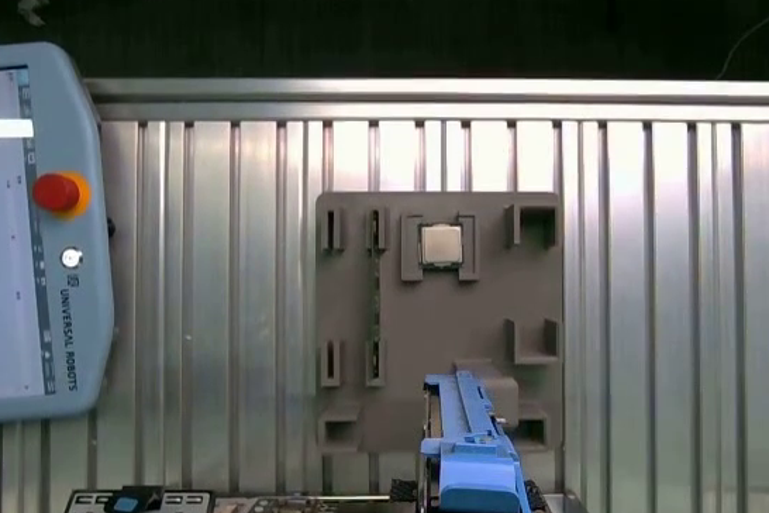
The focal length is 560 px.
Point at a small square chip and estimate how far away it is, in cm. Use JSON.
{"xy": [440, 247], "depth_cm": 45.6}
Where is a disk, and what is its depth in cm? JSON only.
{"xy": [472, 478], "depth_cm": 12.3}
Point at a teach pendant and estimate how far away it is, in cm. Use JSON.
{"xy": [42, 233], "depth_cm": 43.1}
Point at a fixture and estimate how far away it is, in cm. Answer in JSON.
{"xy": [437, 319], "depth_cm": 46.5}
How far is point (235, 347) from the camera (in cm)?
47.2
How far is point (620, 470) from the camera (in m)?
0.475
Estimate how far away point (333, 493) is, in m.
0.467
